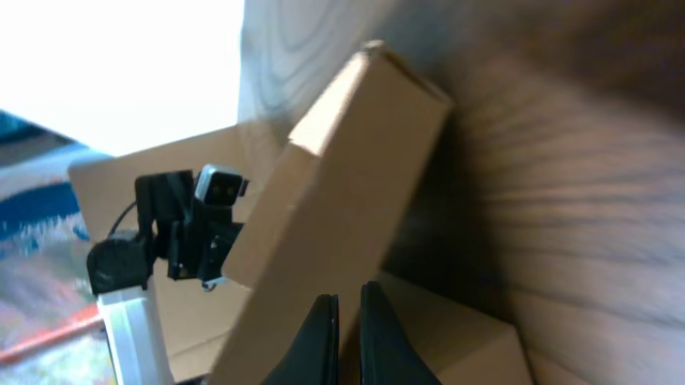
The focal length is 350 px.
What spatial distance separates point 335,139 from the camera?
0.372 feet

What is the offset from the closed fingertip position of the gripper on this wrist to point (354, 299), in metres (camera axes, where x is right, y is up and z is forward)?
(0.005, -0.002, 0.024)

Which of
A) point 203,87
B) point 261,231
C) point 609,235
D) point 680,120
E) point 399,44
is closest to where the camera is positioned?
point 680,120

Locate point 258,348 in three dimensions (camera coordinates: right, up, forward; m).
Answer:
(-0.025, -0.048, 0.105)

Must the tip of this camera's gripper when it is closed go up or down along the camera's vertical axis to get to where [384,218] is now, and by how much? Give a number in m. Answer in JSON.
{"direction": "up", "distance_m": 0.025}

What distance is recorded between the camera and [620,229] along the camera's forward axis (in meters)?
0.092

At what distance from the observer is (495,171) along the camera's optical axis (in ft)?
0.422

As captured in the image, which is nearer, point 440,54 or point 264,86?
point 440,54

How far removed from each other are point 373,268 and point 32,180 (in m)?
1.190

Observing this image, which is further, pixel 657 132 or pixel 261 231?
pixel 261 231

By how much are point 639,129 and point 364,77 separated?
0.076 metres

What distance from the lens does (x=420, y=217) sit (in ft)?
0.632

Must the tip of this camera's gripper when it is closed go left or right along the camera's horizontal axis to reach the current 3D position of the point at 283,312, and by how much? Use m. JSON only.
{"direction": "left", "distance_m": 0.017}

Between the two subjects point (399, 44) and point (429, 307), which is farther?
point (429, 307)

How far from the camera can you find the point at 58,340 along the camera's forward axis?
968mm

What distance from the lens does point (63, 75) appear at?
0.472m

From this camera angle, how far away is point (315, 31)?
9.61 inches

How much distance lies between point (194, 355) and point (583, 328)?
3.753ft

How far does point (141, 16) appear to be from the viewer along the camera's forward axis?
403 millimetres

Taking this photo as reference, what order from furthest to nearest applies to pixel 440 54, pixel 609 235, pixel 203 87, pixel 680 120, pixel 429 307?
pixel 203 87 > pixel 429 307 > pixel 440 54 > pixel 609 235 > pixel 680 120

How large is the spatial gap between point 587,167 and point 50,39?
51.7 centimetres

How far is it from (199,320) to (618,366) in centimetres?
111.0

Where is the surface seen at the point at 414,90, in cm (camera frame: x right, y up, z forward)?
(2.7, 3.6, 12.5)

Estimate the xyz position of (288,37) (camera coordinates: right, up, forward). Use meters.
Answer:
(-0.045, 0.136, 0.307)

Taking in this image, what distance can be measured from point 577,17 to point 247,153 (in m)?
0.974

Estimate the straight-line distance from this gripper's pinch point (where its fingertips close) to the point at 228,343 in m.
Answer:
0.035

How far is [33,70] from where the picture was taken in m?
0.437
